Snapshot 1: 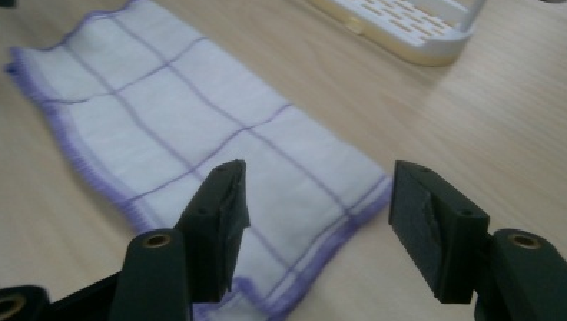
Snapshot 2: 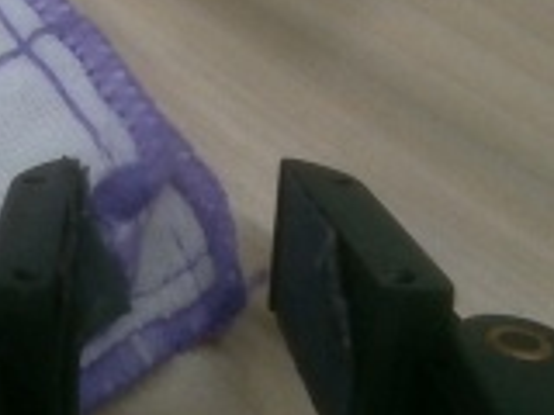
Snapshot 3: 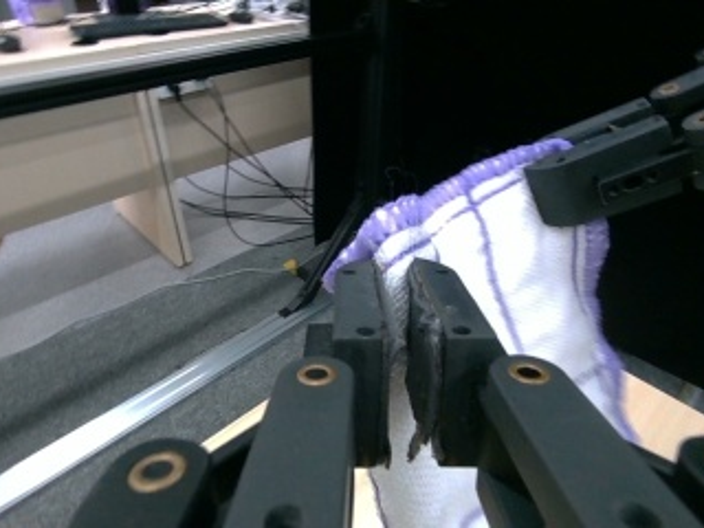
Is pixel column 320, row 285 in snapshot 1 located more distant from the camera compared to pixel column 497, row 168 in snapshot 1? no
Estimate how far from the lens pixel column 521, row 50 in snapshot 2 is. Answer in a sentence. The depth is 140 mm.
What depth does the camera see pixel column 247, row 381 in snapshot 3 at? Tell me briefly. Maybe 1270 mm.
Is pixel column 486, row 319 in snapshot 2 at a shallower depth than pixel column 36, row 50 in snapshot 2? yes
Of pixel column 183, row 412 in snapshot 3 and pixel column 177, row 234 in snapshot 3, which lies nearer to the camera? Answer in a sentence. That's pixel column 183, row 412 in snapshot 3.
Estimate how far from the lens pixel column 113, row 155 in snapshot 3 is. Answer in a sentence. Pixel column 113, row 155 in snapshot 3 sits about 1362 mm away.
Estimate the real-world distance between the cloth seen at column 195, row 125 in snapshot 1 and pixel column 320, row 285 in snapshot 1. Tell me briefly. Somewhere around 135 mm.
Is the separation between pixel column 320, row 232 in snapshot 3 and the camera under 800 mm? no
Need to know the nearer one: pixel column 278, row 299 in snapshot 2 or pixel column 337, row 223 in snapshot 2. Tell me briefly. Pixel column 337, row 223 in snapshot 2, I think.
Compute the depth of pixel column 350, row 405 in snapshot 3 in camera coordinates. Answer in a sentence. The camera is 62 mm from pixel column 350, row 405 in snapshot 3.
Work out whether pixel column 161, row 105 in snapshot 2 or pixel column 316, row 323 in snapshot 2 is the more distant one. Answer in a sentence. That's pixel column 161, row 105 in snapshot 2.
